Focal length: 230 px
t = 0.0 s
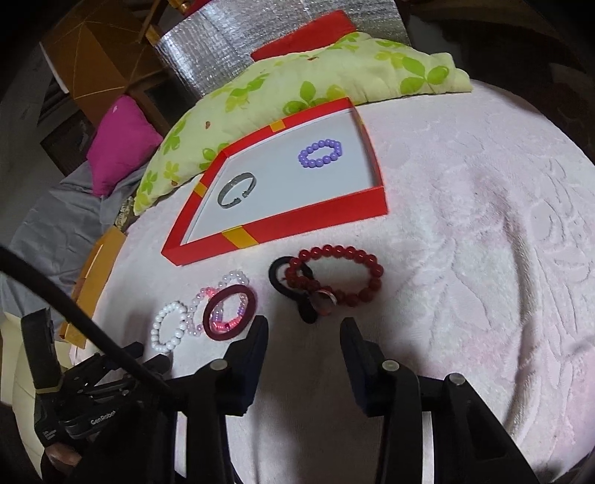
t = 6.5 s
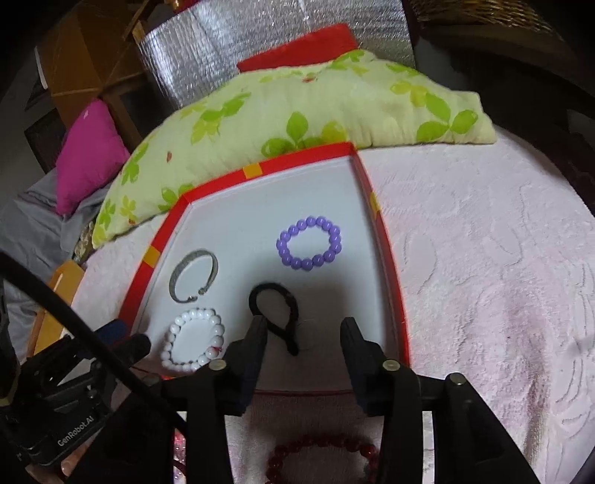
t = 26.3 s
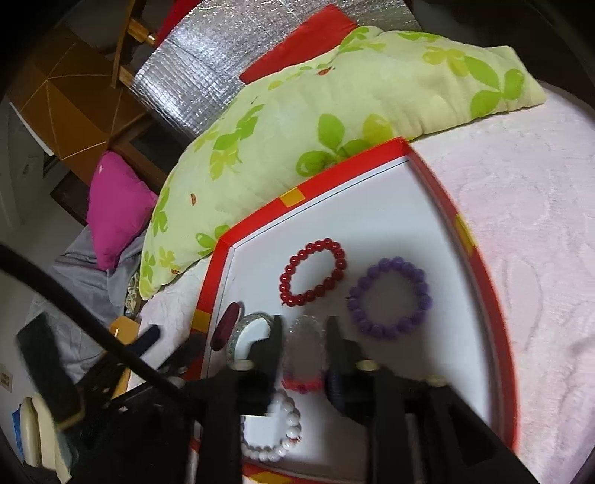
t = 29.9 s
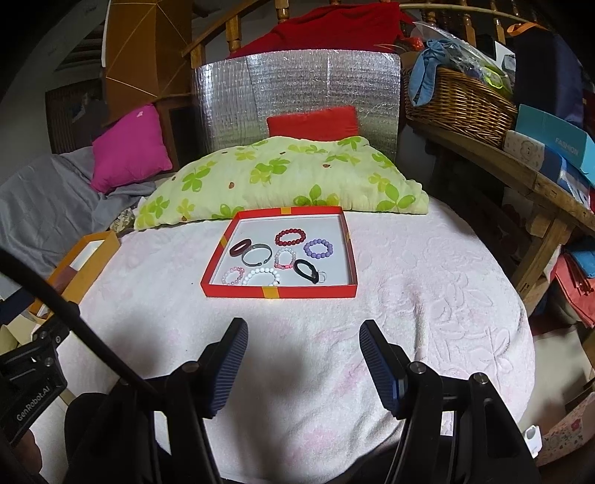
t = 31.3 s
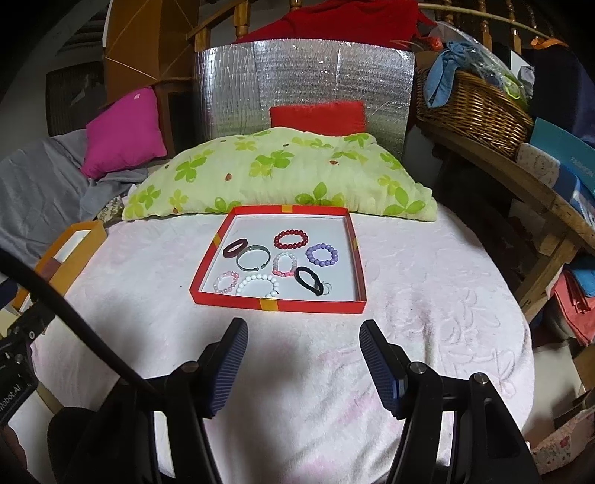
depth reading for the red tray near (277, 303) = 318 mm
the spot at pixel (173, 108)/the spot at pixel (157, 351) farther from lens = the spot at pixel (173, 108)
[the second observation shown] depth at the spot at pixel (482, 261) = 147 mm
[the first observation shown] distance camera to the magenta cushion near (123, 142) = 588 mm
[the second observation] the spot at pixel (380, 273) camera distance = 165 mm
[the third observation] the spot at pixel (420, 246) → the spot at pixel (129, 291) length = 723 mm
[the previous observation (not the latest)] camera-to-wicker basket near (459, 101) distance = 442 mm
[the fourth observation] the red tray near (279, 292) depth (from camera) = 364 mm
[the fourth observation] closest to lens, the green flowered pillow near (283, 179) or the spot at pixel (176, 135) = the green flowered pillow near (283, 179)
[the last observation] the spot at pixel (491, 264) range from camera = 435 mm
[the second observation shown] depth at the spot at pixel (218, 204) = 298 mm
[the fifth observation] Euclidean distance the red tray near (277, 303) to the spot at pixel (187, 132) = 1070 mm
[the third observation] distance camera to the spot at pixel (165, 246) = 375 mm
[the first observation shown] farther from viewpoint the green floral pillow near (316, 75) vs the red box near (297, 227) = the green floral pillow
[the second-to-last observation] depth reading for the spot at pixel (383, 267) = 423 mm
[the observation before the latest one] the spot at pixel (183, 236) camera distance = 557 mm
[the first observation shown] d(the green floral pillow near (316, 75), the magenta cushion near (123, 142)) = 783 mm
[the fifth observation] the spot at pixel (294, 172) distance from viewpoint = 508 mm
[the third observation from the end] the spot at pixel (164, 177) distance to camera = 752 mm
